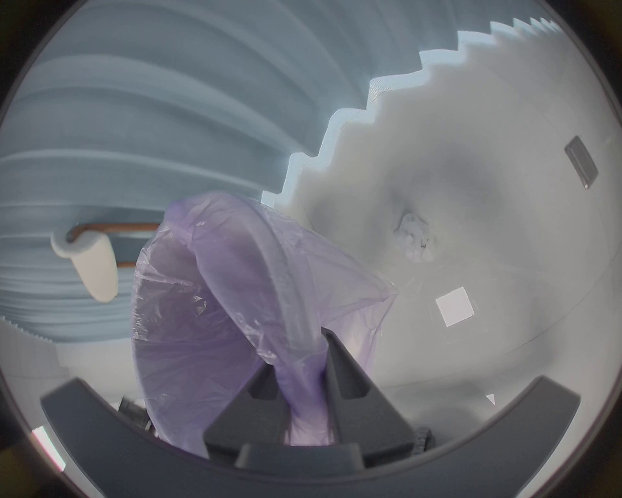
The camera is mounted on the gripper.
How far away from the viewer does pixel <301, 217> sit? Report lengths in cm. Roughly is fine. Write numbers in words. Sixty-two centimetres.
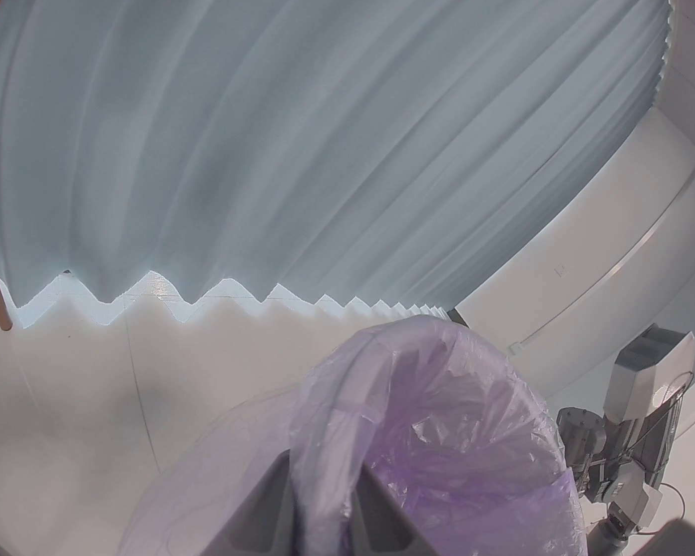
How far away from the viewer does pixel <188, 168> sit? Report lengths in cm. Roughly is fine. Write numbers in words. Forty centimetres.
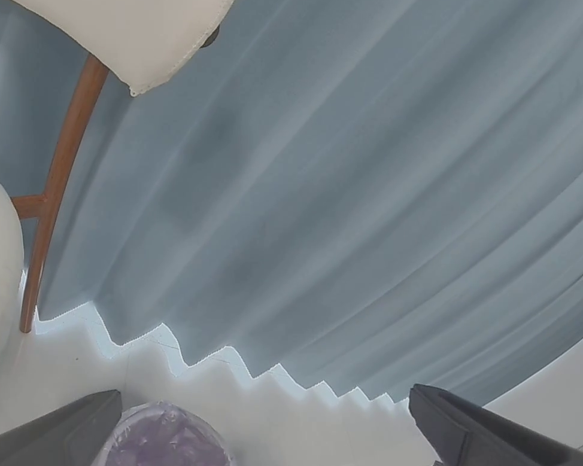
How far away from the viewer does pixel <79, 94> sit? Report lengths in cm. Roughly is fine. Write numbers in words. Twenty-five centimetres.
